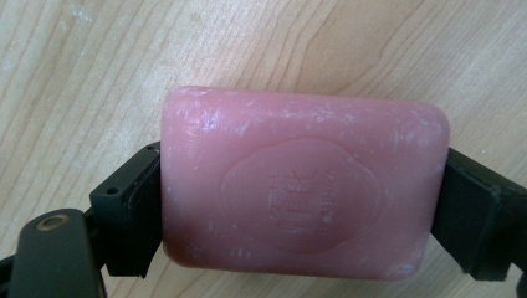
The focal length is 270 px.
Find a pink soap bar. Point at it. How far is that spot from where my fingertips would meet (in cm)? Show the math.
Where the fingertips would meet: at (288, 164), depth ≈ 11.2 cm
Pink soap bar: at (302, 174), depth ≈ 6.6 cm
Ahead = object depth - fingertip depth = 6.6 - 11.2 = -4.6 cm
Right of the fingertips ≈ -0.1 cm
Down from the fingertips ≈ 0.0 cm
Straight-line distance = sqrt(ahead^2 + right^2 + down^2) = sqrt((-4.6)^2 + (-0.1)^2 + 0.0^2) = 4.6 cm
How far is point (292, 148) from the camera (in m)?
0.065
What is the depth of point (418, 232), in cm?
7.0
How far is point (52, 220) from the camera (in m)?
0.062
